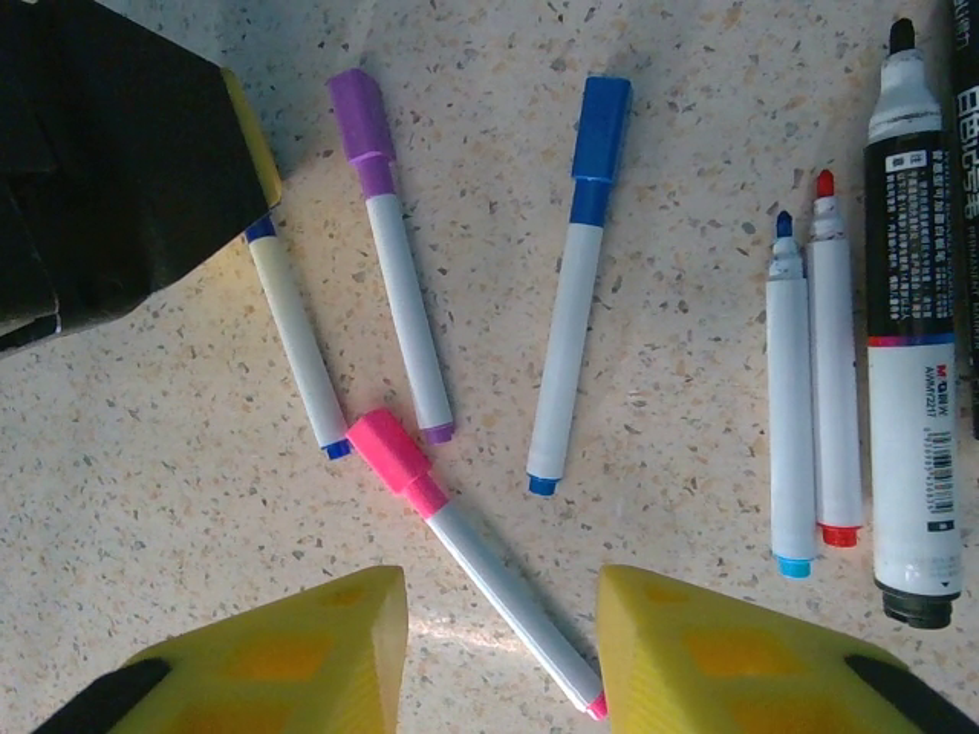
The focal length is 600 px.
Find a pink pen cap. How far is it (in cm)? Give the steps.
Pixel: (378, 436)
Edge pixels: (363, 418), (437, 511)
Size in the image = √((437 - 363)² + (511 - 418)²) = 119 px
Actual size ≈ 3.5 cm
Distance from the camera = focal length · actual size / size in the image = 600 · 3.5 / 119 = 17.6 cm
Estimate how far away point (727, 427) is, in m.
0.15
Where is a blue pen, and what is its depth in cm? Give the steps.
Pixel: (606, 100)
Edge pixels: (538, 492), (610, 78)
Size in the image = √((610 - 538)² + (492 - 78)²) = 420 px
Actual size ≈ 10.7 cm
Distance from the camera = focal length · actual size / size in the image = 600 · 10.7 / 420 = 15.3 cm
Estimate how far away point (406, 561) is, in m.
0.19
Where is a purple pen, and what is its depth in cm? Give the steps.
Pixel: (358, 106)
Edge pixels: (349, 71), (444, 441)
Size in the image = √((444 - 349)² + (441 - 71)²) = 382 px
Actual size ≈ 10.7 cm
Distance from the camera = focal length · actual size / size in the image = 600 · 10.7 / 382 = 16.8 cm
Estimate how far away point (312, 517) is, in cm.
19.7
